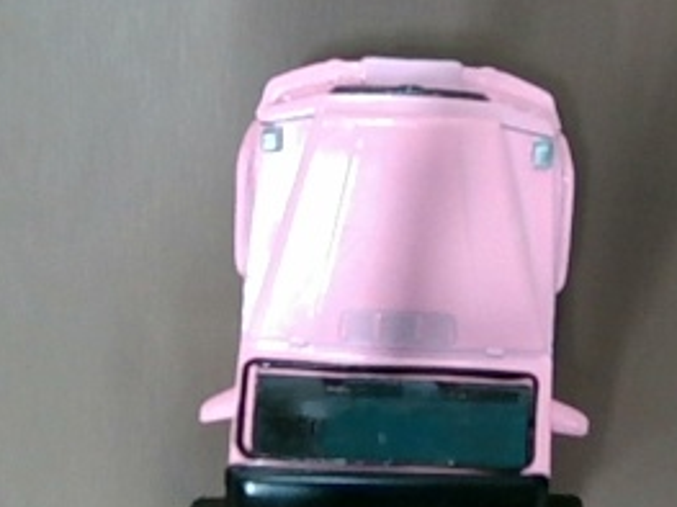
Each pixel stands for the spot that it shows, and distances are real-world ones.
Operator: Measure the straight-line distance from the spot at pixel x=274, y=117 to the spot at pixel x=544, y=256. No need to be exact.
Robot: 4 cm
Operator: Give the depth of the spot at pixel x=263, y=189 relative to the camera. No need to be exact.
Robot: 14 cm
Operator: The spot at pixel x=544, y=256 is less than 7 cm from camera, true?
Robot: No
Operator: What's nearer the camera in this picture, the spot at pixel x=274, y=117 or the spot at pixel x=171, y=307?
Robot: The spot at pixel x=274, y=117
